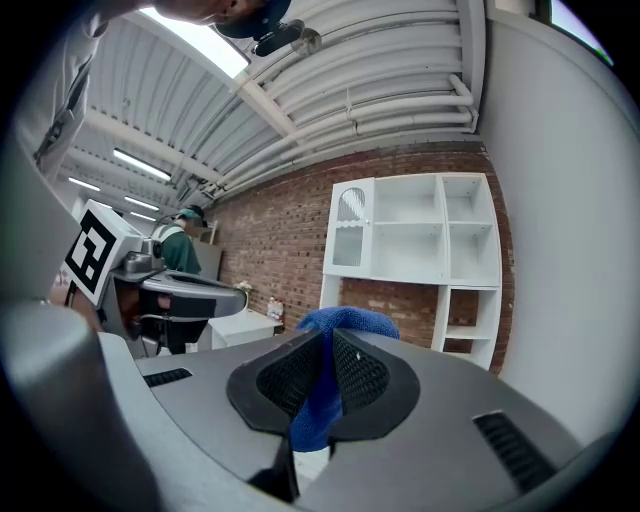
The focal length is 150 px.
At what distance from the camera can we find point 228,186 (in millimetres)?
2166

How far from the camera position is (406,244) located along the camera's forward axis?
0.950 metres

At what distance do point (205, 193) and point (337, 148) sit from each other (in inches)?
111.98

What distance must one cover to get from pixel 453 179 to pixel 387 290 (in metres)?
0.840

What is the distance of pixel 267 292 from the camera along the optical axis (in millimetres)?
1578

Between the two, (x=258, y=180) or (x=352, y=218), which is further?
(x=258, y=180)

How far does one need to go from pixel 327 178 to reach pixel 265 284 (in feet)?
4.409

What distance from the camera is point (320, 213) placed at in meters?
1.436

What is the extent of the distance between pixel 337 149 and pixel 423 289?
1.473 metres

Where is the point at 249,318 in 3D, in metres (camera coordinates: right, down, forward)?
(-0.753, 0.616, 1.314)

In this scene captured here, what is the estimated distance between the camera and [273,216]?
178.1cm

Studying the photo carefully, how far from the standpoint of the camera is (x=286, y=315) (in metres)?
1.394

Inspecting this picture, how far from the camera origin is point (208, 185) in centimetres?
238.4

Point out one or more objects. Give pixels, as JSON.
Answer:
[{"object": "blue cloth", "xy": [323, 395]}]

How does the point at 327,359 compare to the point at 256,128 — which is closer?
the point at 327,359

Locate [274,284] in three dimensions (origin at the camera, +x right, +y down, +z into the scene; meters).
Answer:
(-0.560, 0.312, 1.549)

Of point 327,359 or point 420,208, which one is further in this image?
point 420,208

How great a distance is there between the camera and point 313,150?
1.441 m
